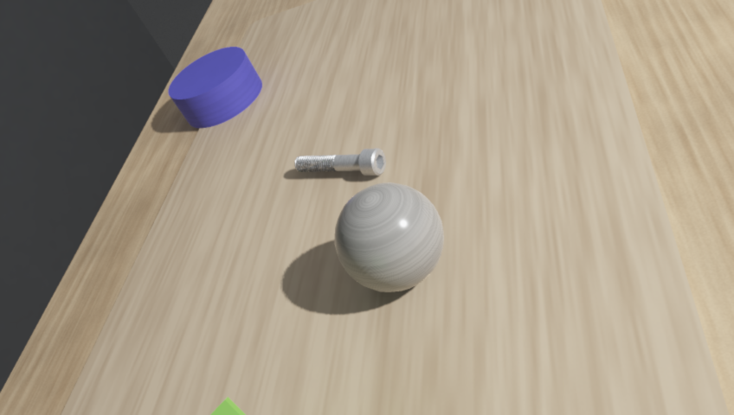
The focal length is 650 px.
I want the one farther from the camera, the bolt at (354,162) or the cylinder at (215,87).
cylinder
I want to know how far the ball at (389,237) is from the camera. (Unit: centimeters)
21.7
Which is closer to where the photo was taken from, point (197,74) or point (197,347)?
point (197,347)
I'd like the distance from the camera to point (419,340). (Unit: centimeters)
22.4
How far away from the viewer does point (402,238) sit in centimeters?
21.7
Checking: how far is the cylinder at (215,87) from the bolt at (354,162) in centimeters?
12.9
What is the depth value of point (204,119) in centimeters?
39.6
